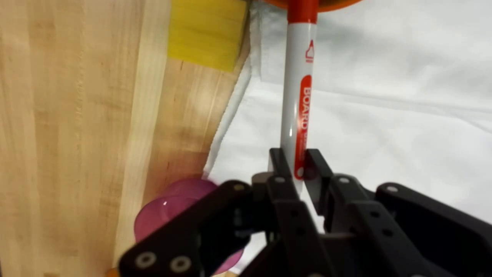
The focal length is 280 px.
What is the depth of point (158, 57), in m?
0.261
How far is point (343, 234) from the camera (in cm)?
9.6
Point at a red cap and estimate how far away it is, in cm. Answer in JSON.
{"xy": [302, 11], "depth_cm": 14.5}
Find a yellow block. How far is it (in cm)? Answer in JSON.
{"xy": [207, 32], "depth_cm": 20.0}
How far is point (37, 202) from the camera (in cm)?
36.9
